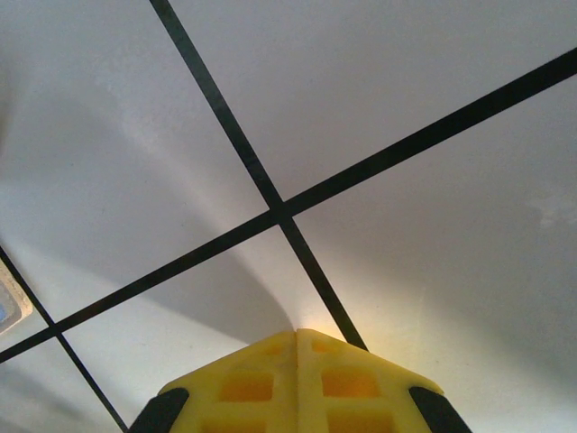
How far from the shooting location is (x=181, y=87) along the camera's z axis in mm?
81

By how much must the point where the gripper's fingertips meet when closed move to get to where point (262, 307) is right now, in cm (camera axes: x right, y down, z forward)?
(-0.9, -1.2, 0.0)

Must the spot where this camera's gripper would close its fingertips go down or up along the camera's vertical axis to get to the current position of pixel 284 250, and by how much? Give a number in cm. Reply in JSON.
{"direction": "up", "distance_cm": 2.7}

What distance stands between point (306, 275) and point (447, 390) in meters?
0.043

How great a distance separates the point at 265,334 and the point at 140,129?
0.062m

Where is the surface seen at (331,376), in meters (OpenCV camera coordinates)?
(0.009, 0.031, 0.071)

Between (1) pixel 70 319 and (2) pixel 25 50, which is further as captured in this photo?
(1) pixel 70 319

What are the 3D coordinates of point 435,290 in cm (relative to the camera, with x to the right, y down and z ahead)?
(3.2, 1.5, 7.8)

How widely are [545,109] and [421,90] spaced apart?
0.069ft

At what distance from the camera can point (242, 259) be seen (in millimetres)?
91

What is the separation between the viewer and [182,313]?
0.103 m

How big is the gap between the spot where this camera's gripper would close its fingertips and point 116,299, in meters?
0.059

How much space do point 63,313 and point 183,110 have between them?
8.6cm

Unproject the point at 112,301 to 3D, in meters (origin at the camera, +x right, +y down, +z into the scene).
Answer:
(-0.055, 0.026, 0.111)

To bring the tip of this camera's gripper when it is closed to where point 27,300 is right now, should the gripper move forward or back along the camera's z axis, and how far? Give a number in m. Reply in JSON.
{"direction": "forward", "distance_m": 0.024}

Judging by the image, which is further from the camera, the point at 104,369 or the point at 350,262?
the point at 104,369

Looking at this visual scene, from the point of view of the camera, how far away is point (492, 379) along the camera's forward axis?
0.080 meters

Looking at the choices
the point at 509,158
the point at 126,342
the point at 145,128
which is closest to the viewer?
the point at 509,158

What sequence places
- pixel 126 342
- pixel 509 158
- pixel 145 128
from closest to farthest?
1. pixel 509 158
2. pixel 145 128
3. pixel 126 342

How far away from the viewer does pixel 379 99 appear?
0.227ft

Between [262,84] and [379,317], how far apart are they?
0.059 m

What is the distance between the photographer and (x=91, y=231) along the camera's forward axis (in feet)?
0.342

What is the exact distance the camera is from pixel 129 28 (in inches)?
3.19

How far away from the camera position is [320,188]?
0.079m

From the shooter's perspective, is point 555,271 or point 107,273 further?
point 107,273

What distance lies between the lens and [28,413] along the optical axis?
0.486ft

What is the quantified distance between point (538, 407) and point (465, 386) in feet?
0.049
